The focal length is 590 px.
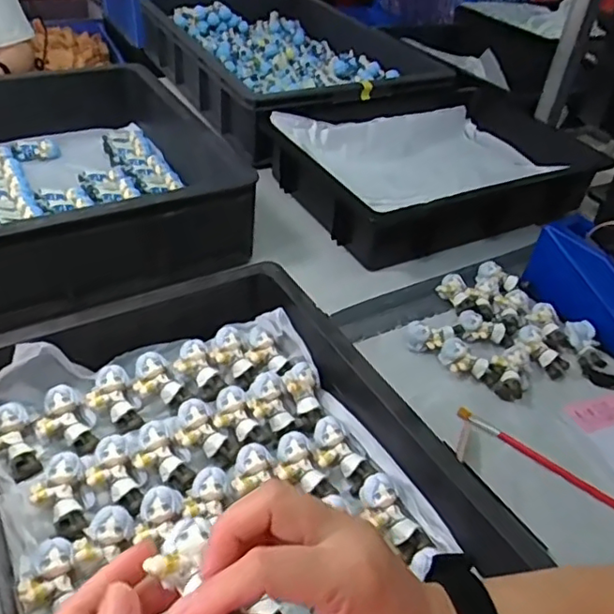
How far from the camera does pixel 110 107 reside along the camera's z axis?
2.873 ft

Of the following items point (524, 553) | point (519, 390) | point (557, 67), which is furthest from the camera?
point (557, 67)

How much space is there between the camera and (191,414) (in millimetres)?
488

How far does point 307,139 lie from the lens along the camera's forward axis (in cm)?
86.0

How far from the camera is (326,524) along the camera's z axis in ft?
0.85

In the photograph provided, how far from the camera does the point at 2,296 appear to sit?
59.9 cm

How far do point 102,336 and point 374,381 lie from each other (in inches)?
9.98

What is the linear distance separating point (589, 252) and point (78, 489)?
531 millimetres

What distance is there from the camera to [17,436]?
18.34 inches

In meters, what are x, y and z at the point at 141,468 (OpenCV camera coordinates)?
(-0.126, 0.123, 0.454)

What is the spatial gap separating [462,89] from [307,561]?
0.86m

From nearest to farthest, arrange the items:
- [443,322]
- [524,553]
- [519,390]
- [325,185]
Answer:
[524,553], [519,390], [443,322], [325,185]

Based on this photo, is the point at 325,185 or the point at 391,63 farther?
the point at 391,63

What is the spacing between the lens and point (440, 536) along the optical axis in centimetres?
42.8

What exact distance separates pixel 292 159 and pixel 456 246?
0.834 feet

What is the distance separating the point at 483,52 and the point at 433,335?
79.0 cm

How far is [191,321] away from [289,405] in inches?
6.04

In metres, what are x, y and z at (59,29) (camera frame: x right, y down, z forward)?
(-0.901, -1.011, 2.109)

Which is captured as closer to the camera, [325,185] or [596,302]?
[596,302]

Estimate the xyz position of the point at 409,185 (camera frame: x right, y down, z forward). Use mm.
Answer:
(147, -175, 838)

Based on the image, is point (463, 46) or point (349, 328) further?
point (463, 46)

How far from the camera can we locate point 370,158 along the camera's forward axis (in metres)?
0.90

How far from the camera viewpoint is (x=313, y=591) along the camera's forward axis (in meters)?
0.24
